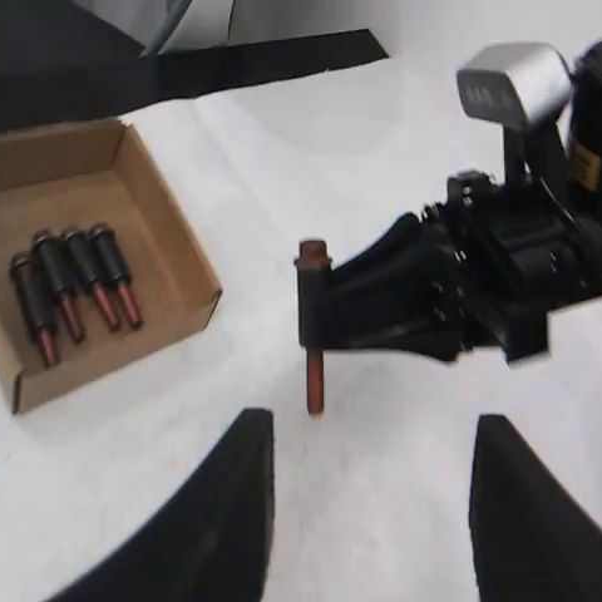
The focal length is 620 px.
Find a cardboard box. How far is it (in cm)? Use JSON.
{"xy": [58, 176], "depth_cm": 44.7}
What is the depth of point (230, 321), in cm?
45.5
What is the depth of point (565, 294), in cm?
24.8
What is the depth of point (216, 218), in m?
0.504
